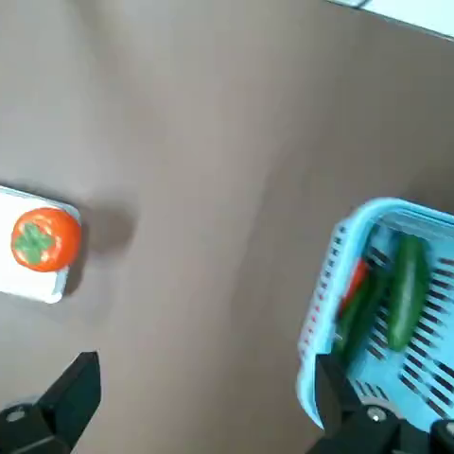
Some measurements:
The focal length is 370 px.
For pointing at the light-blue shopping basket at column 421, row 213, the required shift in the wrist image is up.
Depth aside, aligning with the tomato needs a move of twenty-two centimetres to the left and zero centimetres up.
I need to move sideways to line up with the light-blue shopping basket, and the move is twenty-two centimetres to the right.
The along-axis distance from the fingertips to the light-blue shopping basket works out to twenty-six centimetres.
